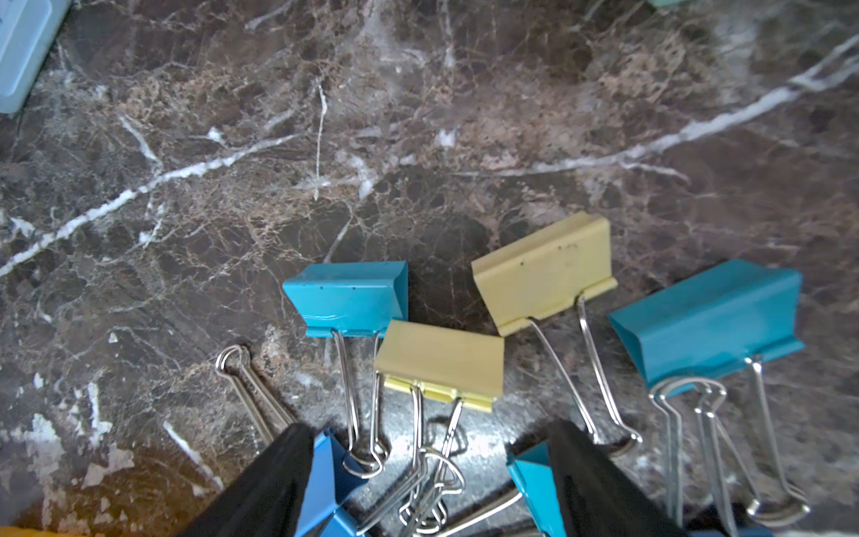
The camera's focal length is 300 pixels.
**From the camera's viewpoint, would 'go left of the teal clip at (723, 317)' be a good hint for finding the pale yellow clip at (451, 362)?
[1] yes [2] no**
[1] yes

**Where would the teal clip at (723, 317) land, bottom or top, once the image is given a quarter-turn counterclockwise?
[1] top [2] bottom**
[1] top

